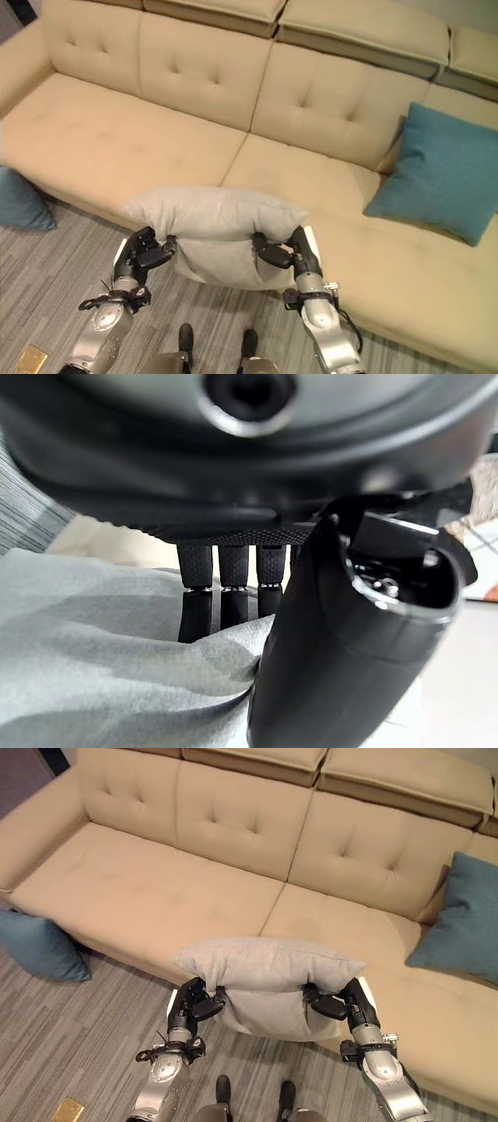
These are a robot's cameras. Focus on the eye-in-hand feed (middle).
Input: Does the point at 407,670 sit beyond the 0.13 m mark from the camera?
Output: no
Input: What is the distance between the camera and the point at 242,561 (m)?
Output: Somewhere near 0.123 m.
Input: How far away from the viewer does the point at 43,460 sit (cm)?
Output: Maybe 5.2 cm.
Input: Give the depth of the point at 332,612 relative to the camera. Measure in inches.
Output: Its depth is about 2.7 in.
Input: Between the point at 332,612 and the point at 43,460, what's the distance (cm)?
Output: Estimated: 8.1 cm.
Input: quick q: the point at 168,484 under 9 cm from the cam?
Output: yes
